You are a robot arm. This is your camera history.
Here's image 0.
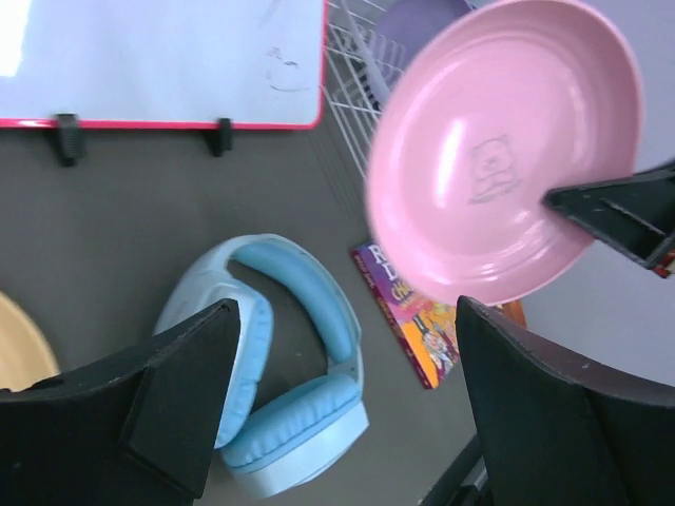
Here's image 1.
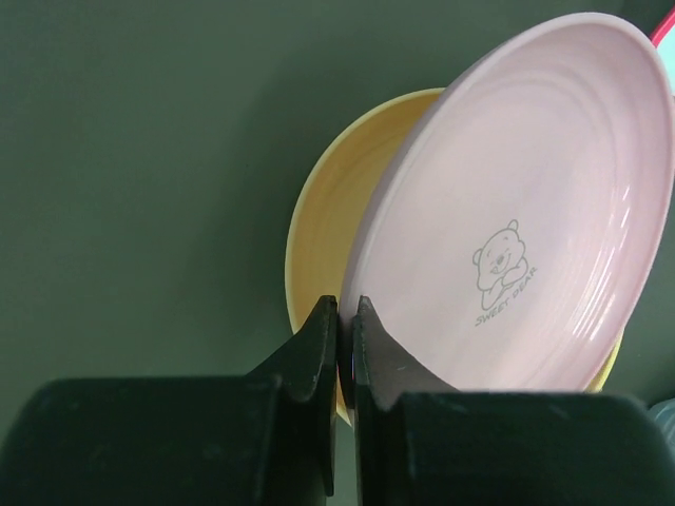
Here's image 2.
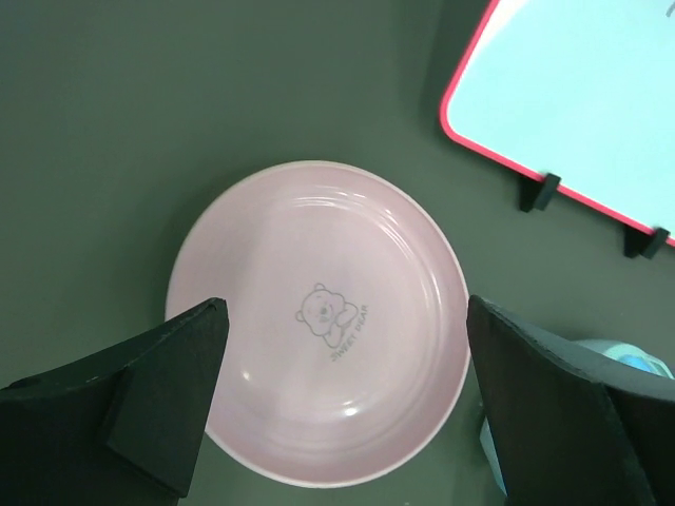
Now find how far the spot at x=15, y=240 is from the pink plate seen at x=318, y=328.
0.185 metres

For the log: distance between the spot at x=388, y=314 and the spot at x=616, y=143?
0.248 metres

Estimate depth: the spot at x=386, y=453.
0.257 metres

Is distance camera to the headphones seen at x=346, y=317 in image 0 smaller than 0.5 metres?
yep

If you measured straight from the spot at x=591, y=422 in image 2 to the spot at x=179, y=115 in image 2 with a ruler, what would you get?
0.285 metres

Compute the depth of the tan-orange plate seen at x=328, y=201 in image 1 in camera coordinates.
0.206 metres

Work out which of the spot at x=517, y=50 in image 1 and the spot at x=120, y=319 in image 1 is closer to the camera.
the spot at x=517, y=50 in image 1

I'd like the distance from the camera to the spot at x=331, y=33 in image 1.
0.232 metres

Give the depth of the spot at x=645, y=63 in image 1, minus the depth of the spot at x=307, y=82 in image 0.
-0.335 metres

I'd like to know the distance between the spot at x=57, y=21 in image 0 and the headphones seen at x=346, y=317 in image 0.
0.325 metres

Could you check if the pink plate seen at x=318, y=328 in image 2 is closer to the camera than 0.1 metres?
nope

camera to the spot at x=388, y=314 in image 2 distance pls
0.297 metres

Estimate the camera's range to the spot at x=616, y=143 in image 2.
0.347 metres

